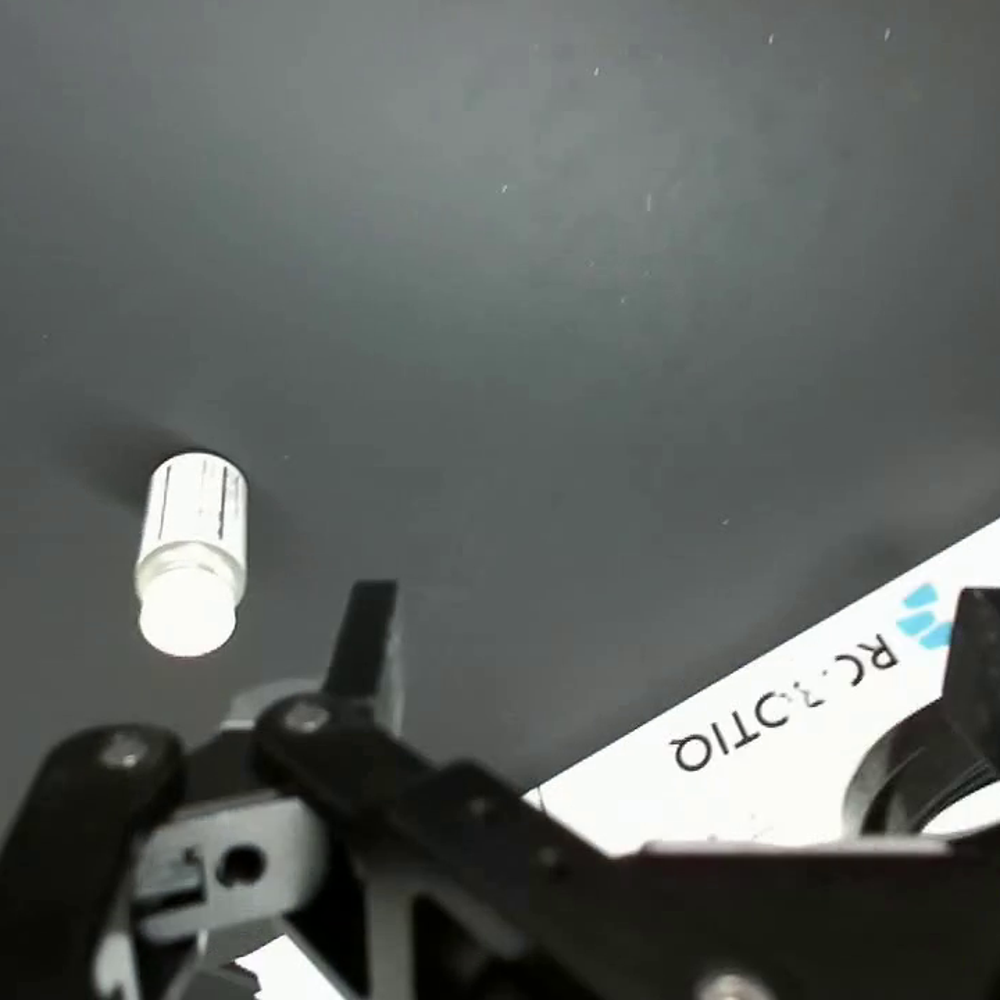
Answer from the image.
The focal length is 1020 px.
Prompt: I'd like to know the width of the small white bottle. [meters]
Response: My estimate is 0.048 m.

